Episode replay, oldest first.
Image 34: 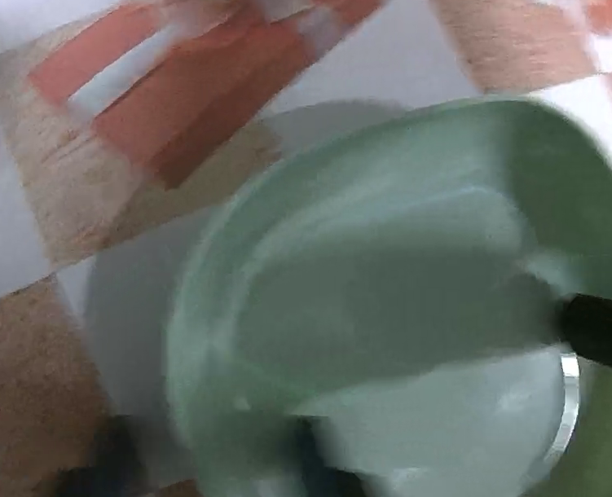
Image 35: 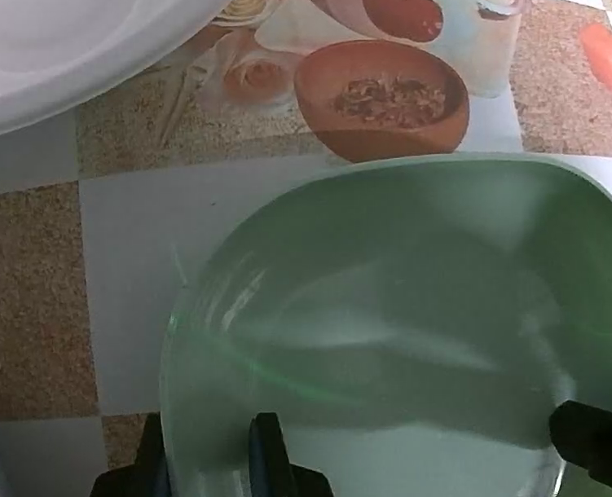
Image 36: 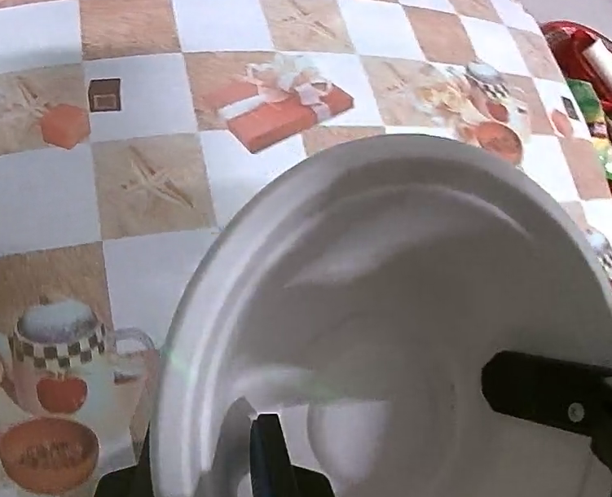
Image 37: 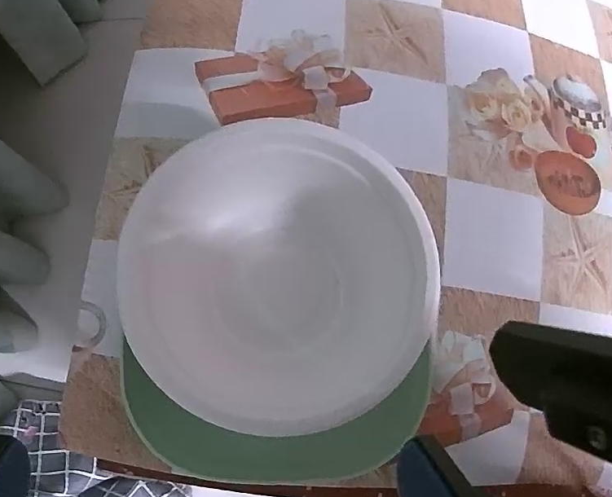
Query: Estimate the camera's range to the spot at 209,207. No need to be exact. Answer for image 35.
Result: 125 millimeters
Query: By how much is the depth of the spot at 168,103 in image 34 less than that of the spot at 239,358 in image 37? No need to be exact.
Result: 77 millimeters
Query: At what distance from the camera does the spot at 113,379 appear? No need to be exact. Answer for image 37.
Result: 226 millimeters
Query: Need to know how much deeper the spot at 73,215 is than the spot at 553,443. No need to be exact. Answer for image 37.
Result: 503 millimeters
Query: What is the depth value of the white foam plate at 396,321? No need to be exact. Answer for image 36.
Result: 132 millimeters
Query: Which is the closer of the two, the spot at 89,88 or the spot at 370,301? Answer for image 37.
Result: the spot at 370,301
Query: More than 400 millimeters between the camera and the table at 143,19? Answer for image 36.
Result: no
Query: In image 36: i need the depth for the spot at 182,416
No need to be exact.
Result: 77 millimeters
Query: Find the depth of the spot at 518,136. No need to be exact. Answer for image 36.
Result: 371 millimeters
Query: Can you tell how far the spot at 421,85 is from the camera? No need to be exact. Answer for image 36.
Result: 347 millimeters
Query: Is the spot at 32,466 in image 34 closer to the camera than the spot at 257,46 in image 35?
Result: yes
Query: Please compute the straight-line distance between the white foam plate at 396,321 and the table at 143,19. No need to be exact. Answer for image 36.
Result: 259 millimeters
